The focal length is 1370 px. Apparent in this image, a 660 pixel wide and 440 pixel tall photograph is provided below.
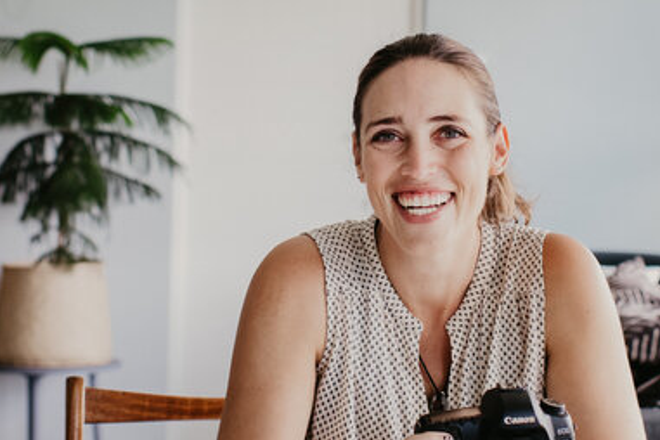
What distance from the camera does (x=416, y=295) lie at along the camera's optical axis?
5.36 feet

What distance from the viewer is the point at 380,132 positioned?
62.0 inches

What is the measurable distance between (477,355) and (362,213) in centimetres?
325

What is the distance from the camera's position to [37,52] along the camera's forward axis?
4.09 metres

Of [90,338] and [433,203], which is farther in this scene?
[90,338]

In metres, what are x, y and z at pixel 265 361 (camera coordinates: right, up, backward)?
(-0.07, -0.16, -1.54)

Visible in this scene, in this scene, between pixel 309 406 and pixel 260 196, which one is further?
pixel 260 196

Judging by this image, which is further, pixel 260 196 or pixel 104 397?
pixel 260 196

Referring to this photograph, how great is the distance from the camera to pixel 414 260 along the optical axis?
1.61 meters

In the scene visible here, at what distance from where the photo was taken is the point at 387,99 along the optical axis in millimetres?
1575

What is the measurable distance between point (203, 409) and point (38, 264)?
251 centimetres

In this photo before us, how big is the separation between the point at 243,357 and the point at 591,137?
3.50 metres

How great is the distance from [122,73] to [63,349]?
0.97m

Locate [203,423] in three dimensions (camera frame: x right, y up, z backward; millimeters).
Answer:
(-421, -673, -4601)

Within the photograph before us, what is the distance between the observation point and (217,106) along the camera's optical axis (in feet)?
15.4

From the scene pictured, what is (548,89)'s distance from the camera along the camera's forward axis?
485 cm

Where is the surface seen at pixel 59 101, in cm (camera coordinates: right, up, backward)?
(-82, 36, -414)

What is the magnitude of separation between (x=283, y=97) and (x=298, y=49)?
0.58 feet

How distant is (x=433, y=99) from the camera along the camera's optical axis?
157 centimetres

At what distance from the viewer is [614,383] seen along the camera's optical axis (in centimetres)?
157

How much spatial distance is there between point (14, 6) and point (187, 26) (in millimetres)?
588
